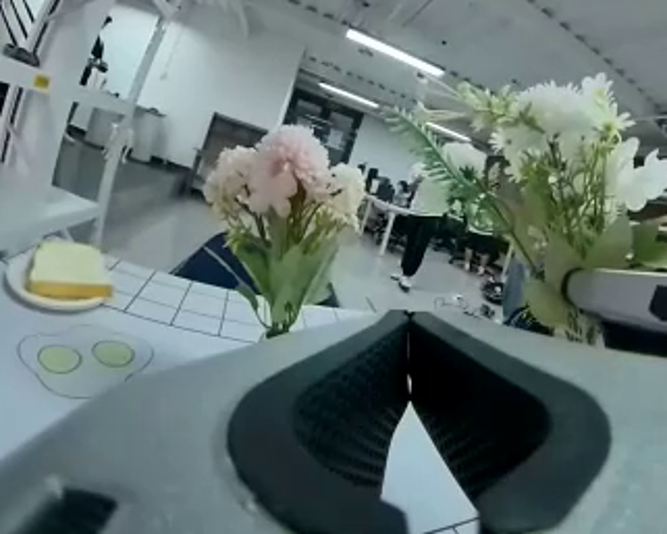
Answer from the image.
1. Tell me how far into the scene the spot at (x=584, y=1) sits, measured from the camera.
1.31 m or so.
2. What's the camera depth reading for the spot at (x=158, y=192)?
Roughly 4.08 m.
3. What's the depth of the spot at (x=578, y=11) in this frame?
Somewhere near 1.45 m.
4. Tell me the distance between the camera and the spot at (x=331, y=181).
That's 0.26 m.
5. How far from the spot at (x=331, y=181) is the spot at (x=142, y=225)?
My estimate is 3.74 m.
6. What's nearer the camera in this picture, the spot at (x=333, y=144) or the spot at (x=142, y=225)?
The spot at (x=142, y=225) is nearer.
